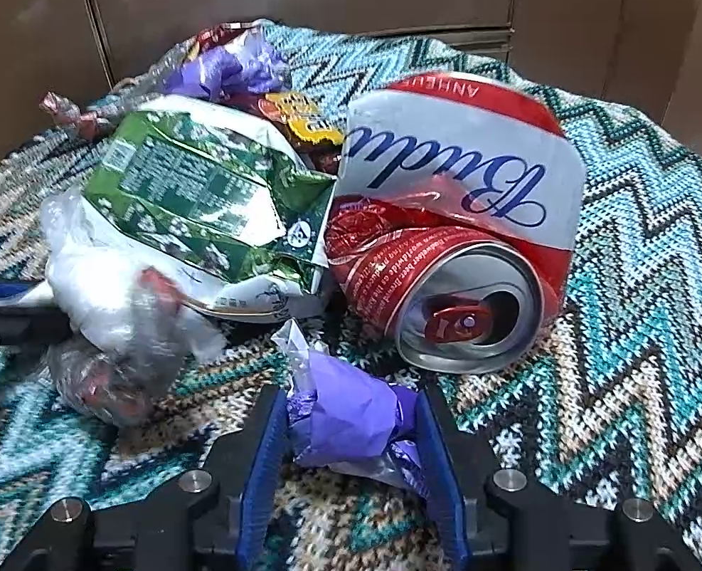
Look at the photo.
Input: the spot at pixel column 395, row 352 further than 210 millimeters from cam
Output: no
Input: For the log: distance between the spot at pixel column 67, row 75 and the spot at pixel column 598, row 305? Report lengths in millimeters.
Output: Somewhere around 549 millimeters.
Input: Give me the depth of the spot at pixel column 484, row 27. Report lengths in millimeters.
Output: About 548 millimeters.
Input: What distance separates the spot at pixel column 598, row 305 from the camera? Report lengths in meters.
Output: Estimated at 0.169 meters.
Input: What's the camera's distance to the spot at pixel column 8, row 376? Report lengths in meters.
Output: 0.156 meters, roughly.
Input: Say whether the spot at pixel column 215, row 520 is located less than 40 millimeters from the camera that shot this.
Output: no
